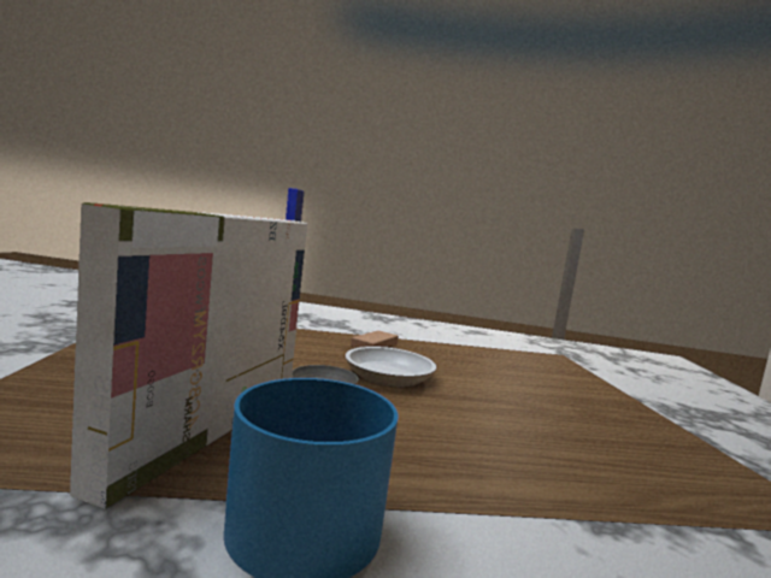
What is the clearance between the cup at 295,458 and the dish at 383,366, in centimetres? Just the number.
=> 14.6
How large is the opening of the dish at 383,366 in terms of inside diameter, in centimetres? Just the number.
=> 7.2
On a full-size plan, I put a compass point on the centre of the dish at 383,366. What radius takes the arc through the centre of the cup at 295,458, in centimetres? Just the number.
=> 21.7
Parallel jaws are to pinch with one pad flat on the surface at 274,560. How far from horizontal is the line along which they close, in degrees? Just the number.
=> 0
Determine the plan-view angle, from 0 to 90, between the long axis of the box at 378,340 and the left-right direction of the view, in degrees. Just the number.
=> 61
